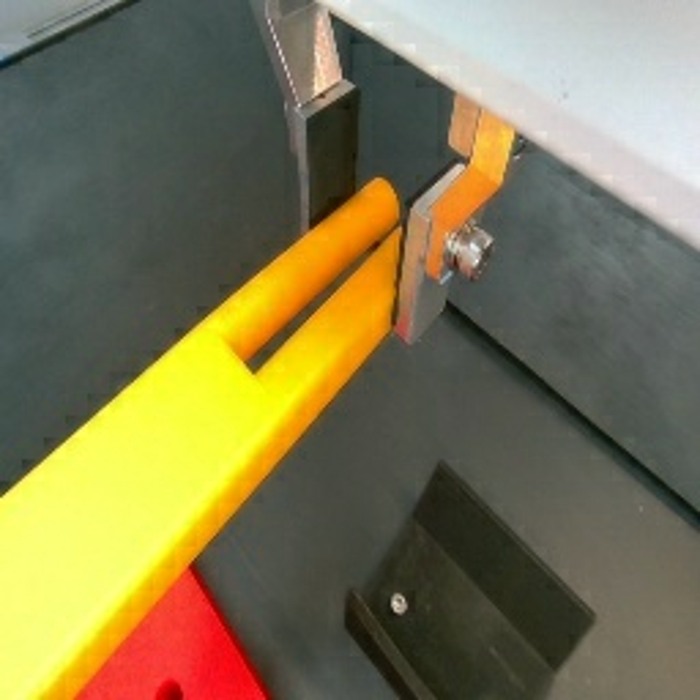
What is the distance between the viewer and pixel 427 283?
0.121 meters

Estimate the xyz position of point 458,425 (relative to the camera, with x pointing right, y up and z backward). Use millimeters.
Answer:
(99, -46, -364)

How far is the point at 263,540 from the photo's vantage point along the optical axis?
0.321m

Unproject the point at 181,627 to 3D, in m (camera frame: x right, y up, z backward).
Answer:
(-0.094, -0.121, -0.250)

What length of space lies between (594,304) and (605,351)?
0.098 ft

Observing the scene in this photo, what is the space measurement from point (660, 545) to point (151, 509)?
37.2 cm

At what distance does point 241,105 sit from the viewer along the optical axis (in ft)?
1.285

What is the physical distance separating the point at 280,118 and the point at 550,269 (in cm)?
27.0

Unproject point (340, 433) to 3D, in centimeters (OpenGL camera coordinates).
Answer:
(-0.1, -5.1, -36.0)

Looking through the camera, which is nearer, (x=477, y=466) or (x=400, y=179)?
(x=477, y=466)

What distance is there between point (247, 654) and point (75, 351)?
0.704 feet

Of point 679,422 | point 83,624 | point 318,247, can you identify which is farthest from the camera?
point 679,422

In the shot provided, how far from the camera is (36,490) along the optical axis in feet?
0.304

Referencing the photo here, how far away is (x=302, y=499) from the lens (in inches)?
13.20

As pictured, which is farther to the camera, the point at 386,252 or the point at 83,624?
the point at 386,252

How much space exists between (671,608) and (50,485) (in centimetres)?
38.1

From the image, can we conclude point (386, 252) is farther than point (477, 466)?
No

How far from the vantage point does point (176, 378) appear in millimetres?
108

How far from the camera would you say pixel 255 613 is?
29.9 cm

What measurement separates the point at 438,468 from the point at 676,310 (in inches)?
8.17

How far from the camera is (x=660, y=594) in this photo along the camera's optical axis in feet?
1.002

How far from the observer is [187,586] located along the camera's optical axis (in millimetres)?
259

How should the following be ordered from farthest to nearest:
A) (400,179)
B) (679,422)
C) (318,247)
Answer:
(400,179) > (679,422) > (318,247)
